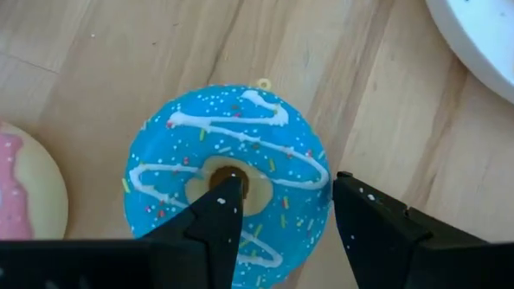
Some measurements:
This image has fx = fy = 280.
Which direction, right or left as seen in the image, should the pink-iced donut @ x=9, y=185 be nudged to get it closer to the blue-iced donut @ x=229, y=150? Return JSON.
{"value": "right"}
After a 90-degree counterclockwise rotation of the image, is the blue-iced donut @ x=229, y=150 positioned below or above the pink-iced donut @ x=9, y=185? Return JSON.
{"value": "above"}
